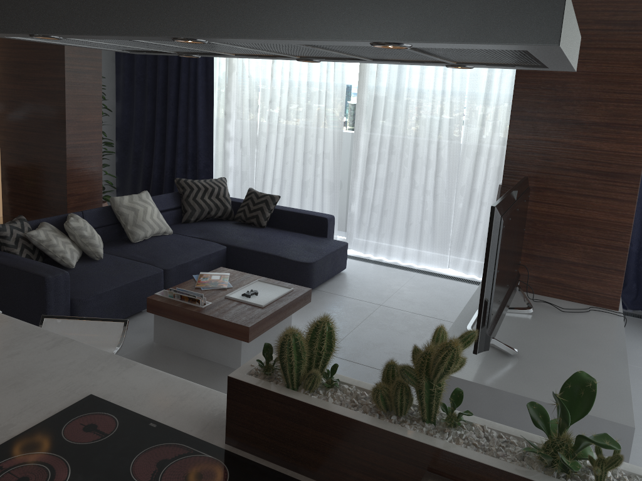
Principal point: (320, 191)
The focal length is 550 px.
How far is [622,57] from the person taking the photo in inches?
129

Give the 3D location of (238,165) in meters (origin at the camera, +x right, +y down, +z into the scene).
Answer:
(-1.00, -0.31, 6.75)

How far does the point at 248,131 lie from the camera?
6.63 meters

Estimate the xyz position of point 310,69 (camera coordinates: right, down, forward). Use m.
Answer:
(-0.12, -1.33, 6.08)

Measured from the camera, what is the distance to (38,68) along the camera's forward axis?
220 inches

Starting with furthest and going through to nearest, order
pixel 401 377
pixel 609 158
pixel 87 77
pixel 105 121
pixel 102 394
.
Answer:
pixel 105 121, pixel 87 77, pixel 609 158, pixel 102 394, pixel 401 377

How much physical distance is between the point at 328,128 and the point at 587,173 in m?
3.15

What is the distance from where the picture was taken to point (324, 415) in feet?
4.51

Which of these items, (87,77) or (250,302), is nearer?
(250,302)

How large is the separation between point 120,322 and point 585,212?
9.16 ft

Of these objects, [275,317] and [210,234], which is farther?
[210,234]

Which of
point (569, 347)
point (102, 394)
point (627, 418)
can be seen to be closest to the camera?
point (102, 394)

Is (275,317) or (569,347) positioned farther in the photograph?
(275,317)

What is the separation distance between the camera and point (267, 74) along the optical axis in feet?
20.9

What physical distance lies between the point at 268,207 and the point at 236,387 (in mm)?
4243

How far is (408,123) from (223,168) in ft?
7.94

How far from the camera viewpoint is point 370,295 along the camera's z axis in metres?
4.88

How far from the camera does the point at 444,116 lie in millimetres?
5481

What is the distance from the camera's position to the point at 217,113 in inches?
266

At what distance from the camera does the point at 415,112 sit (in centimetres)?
564

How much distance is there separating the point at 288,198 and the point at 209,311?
123 inches

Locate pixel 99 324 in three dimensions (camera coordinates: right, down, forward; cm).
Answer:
(-95, 58, 239)

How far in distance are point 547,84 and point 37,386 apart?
10.4 feet
